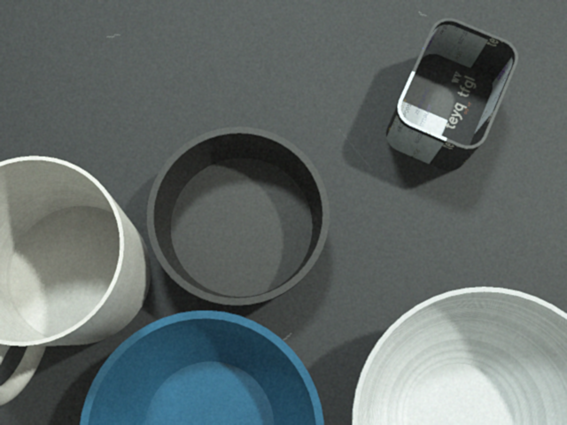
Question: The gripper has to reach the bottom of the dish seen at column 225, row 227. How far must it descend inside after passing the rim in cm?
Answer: about 3.8 cm

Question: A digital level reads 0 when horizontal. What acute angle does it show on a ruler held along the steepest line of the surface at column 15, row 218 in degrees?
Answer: about 88 deg

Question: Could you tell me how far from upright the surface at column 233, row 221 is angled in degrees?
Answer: about 90 deg

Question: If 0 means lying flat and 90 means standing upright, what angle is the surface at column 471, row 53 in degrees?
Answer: about 90 deg

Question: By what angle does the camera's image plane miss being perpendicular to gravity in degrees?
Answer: about 12 deg

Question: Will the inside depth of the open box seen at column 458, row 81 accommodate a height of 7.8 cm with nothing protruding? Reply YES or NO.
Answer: NO

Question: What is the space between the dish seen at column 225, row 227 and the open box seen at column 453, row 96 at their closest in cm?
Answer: about 5.9 cm

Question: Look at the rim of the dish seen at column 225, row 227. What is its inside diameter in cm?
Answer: about 10.1 cm

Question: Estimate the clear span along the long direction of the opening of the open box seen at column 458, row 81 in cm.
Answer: about 7.3 cm

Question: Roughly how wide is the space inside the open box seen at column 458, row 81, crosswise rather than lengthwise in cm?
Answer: about 5.3 cm

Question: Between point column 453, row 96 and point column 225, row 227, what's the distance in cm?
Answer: about 17.7 cm

